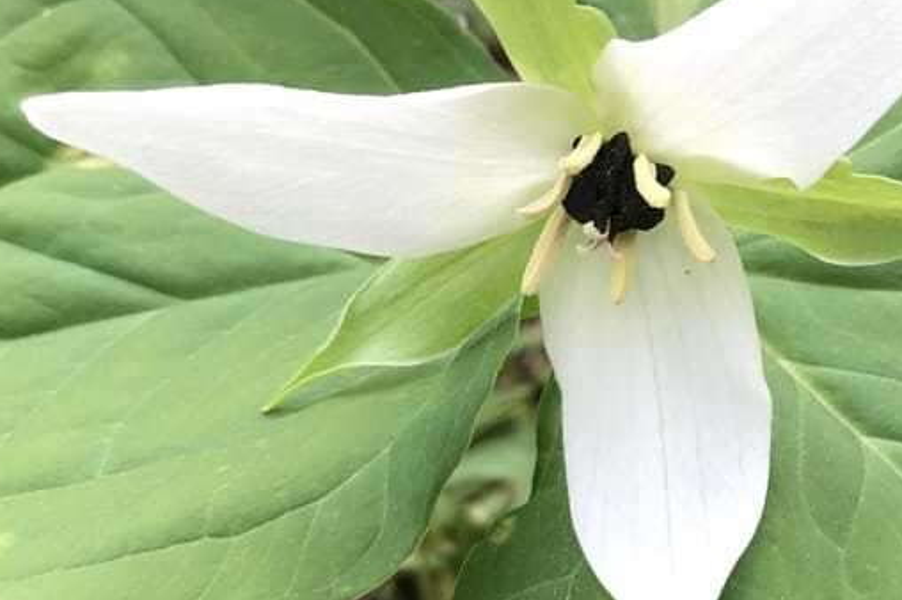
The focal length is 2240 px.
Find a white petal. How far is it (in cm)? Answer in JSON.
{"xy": [331, 157], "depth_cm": 17.9}
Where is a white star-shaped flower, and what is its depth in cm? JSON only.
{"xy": [611, 206], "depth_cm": 19.1}
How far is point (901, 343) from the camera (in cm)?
20.9
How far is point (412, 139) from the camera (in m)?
0.182
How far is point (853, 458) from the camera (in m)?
0.201
